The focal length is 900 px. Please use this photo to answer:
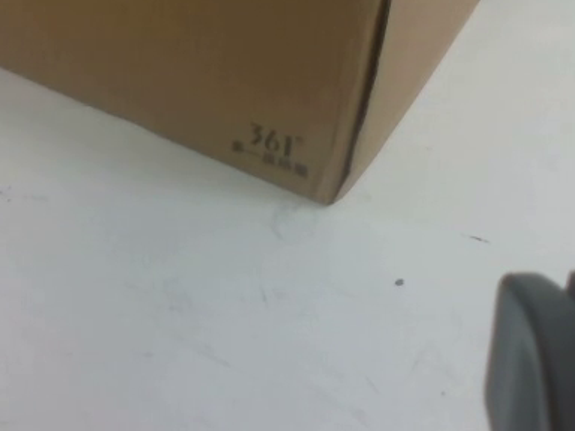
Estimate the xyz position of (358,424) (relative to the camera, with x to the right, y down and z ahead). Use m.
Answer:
(0.026, 0.077, 0.344)

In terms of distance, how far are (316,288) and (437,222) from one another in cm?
7.5

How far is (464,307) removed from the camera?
0.393 metres

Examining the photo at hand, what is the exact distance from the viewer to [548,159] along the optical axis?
1.551ft

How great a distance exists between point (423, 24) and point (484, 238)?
104 millimetres

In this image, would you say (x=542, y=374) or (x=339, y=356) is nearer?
(x=542, y=374)

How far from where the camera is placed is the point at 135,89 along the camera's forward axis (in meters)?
0.437

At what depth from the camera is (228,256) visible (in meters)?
0.386

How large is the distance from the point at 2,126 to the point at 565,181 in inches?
10.91

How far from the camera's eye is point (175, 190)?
16.02 inches

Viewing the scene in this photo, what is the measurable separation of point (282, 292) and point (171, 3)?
0.452ft

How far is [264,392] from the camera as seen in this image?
1.131 feet

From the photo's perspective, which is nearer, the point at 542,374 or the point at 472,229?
the point at 542,374

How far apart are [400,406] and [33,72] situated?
0.249 meters

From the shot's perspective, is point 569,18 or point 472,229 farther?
point 569,18

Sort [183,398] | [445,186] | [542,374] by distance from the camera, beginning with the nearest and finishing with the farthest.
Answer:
1. [542,374]
2. [183,398]
3. [445,186]

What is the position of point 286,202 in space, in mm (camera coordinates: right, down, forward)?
(0, -6, 418)

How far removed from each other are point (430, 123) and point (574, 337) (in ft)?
1.297

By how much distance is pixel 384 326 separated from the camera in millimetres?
378

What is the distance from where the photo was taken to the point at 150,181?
1.340 feet

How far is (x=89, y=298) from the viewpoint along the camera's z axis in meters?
0.358

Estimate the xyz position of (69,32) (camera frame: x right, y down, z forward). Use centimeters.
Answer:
(-10.6, -9.0, 43.0)

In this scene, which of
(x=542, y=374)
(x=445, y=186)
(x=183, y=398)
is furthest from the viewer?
(x=445, y=186)
